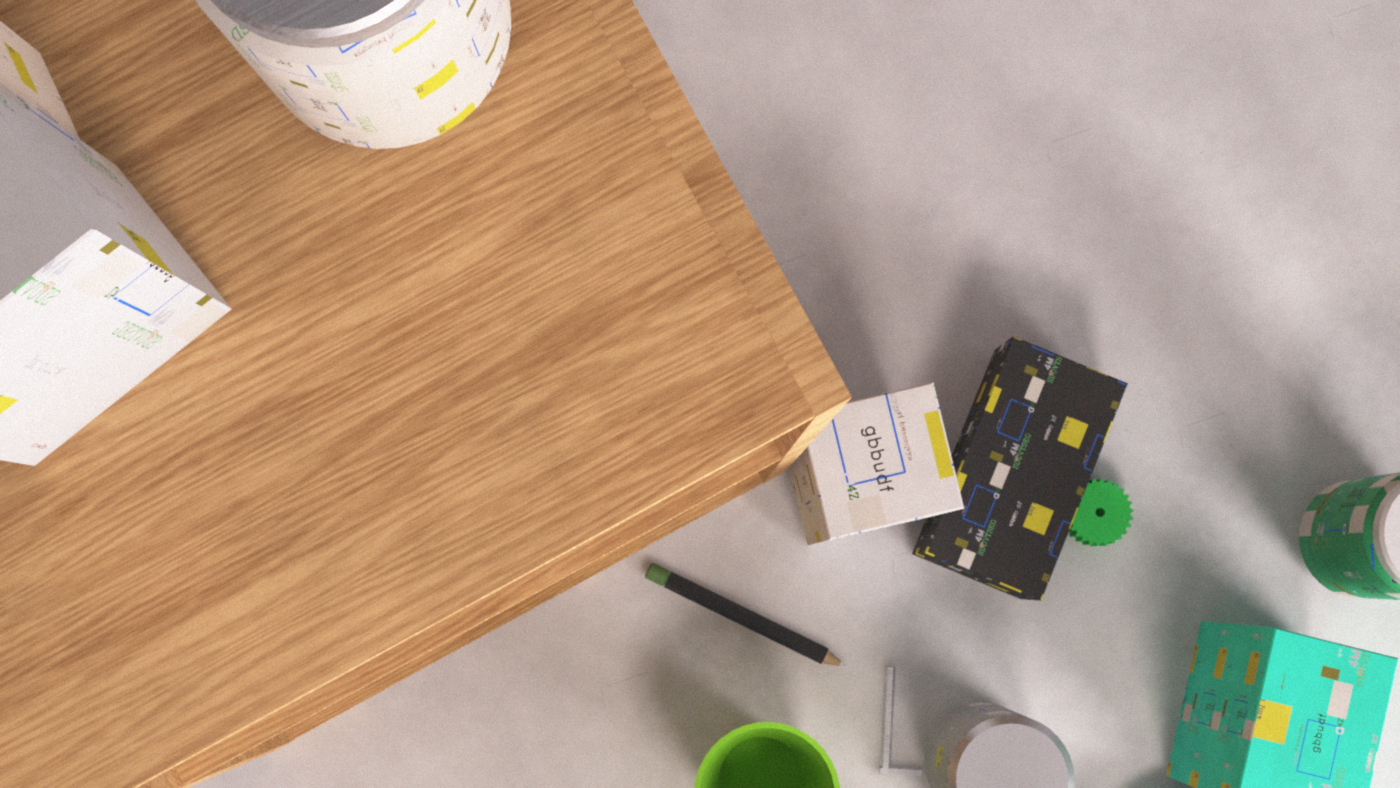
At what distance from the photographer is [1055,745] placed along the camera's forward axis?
113.8 centimetres

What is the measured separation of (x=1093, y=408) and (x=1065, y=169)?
0.540 feet

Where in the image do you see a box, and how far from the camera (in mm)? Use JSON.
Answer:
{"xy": [1022, 468], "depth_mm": 1196}

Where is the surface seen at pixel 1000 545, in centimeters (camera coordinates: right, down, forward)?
(16.3, 8.2, 119.2)

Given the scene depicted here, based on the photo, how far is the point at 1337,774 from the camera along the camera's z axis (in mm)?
1098

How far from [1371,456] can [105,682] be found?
31.58 inches

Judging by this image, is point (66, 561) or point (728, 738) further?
point (728, 738)

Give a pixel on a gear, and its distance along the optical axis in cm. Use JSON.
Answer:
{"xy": [1107, 516], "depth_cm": 124.8}

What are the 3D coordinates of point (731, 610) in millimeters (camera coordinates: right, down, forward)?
(18, 123, 1255)

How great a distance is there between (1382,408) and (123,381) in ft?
2.646

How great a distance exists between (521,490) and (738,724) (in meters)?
0.555

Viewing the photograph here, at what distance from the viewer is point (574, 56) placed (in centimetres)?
74.5

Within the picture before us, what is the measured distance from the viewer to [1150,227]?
50.55 inches

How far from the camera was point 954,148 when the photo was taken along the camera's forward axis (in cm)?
128.7

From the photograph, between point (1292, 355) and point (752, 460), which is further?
point (1292, 355)

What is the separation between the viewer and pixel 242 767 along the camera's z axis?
49.46 inches

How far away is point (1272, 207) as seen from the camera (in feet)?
4.217

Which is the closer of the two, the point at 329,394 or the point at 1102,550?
the point at 329,394

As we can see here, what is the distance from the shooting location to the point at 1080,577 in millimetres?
1267
